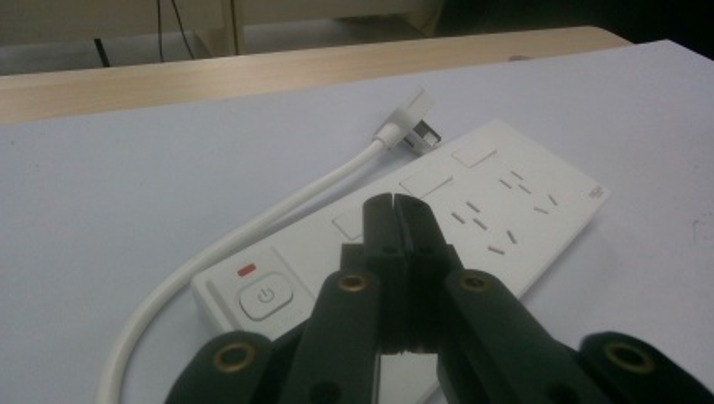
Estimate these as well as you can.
Q: Is it the case that the surface at 268,145 lies farther from the camera than the strip near 506,209? Don't guess: give "None" if it isn't shown.
A: Yes
Q: How distant is the surface at 357,197 from the surface at 376,167? Measure in mm. Roughly is fine.
A: 60
Q: between the surface at 127,17 and the surface at 484,184 which is further from camera
A: surface at 127,17
Q: Where in the image can you see the plug? Don't guess: give "None" if it isn't shown.
A: 416,122
